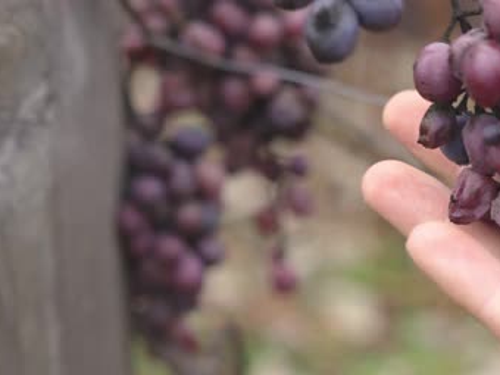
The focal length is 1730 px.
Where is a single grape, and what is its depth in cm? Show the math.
Pixel: (488, 72)
Endpoints: (486, 41), (491, 106)
Span in pixels = sqrt((491 - 486)**2 + (106 - 41)**2) = 65 px
Actual span ~ 1.6 cm
Distance = focal length * actual span / span in pixels = 1730 * 1.6 / 65 = 42.6 cm
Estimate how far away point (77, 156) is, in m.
0.528
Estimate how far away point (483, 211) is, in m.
0.465
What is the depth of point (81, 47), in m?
0.528
